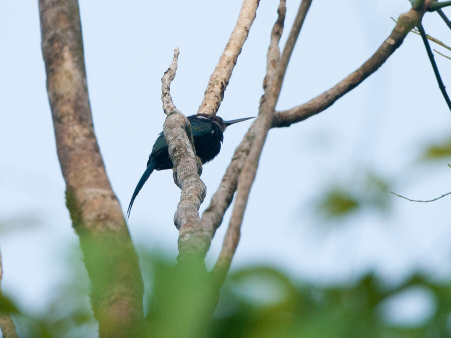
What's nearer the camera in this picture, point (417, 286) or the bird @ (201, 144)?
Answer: That would be point (417, 286).
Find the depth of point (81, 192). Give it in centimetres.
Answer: I'd estimate 55.5 centimetres.
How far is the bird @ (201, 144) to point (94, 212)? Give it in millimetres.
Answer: The distance is about 671 millimetres.
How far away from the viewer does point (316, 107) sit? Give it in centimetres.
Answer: It's roughly 65.8 centimetres from the lens.
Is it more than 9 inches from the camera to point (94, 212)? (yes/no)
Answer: Yes
